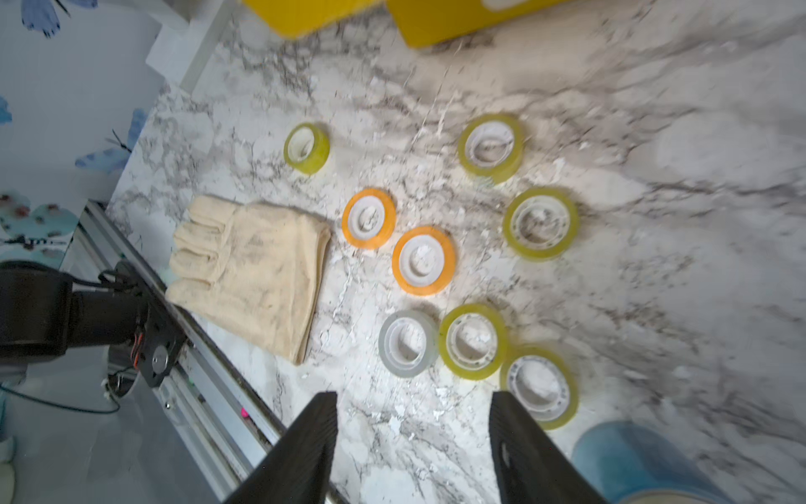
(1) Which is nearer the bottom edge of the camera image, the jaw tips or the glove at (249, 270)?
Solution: the jaw tips
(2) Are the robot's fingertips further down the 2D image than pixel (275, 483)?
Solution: no
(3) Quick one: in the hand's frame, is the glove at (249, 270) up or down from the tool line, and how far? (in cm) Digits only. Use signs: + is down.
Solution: 6.9
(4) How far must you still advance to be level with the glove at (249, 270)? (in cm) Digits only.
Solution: 20.5
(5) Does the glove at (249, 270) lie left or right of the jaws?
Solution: left
